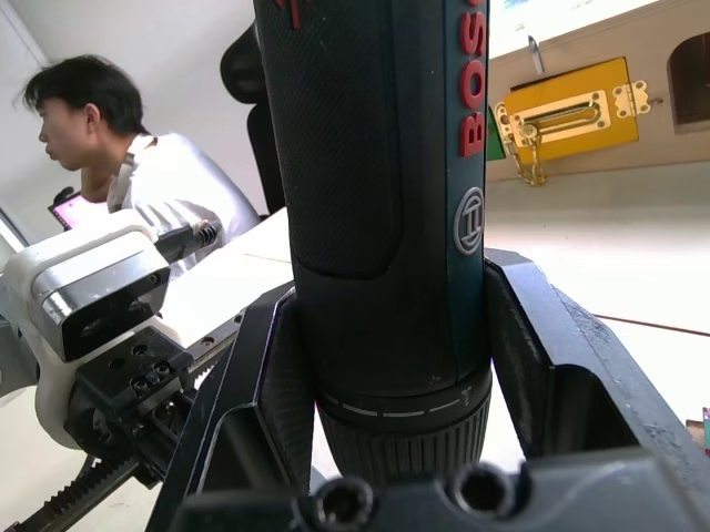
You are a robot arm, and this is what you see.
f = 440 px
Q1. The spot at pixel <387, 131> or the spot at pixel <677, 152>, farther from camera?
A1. The spot at pixel <677, 152>

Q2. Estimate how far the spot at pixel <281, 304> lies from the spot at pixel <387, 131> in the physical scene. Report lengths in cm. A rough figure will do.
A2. 4 centimeters

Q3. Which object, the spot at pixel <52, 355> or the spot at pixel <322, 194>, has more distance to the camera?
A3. The spot at pixel <52, 355>

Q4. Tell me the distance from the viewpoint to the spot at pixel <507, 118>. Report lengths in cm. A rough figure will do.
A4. 42 centimeters

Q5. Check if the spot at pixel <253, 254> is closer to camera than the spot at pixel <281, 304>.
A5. No

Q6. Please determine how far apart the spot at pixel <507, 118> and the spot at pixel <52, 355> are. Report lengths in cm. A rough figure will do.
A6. 40 centimeters

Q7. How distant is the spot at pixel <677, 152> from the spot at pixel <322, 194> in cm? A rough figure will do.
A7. 40 centimeters

